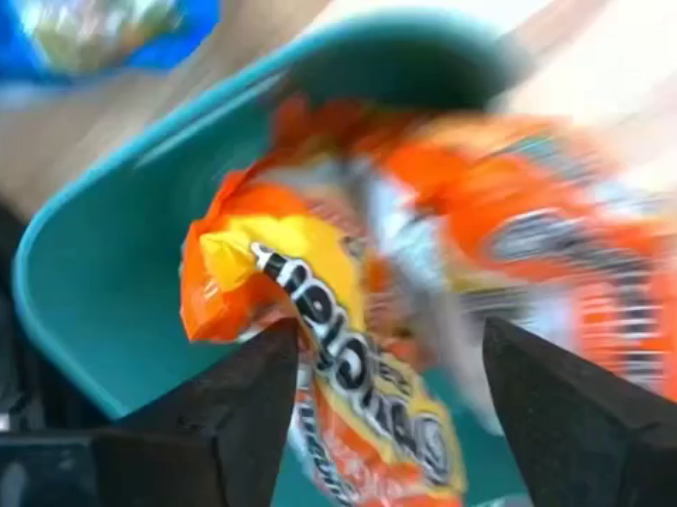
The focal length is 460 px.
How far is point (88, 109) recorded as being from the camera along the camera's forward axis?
0.181 metres

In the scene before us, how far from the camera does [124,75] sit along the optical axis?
0.175 m

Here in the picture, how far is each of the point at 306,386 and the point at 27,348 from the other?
12.6 cm

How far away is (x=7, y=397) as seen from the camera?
167 mm

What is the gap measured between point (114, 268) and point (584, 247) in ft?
0.480

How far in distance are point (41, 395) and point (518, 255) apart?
169 millimetres

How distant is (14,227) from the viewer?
0.197 meters

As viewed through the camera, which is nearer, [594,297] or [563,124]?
[594,297]

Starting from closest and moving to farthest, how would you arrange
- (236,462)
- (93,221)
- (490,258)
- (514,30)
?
(236,462), (490,258), (93,221), (514,30)

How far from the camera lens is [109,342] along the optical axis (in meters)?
0.158

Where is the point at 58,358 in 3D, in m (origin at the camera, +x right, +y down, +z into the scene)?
(-0.087, 0.033, 0.142)

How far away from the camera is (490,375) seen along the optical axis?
0.327 ft

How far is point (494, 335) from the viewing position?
98mm

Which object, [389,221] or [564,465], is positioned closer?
[564,465]

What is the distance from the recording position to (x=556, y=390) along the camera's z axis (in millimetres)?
74

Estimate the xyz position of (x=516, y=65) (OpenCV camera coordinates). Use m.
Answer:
(0.067, -0.071, 0.170)

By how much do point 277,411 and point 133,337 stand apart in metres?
0.103
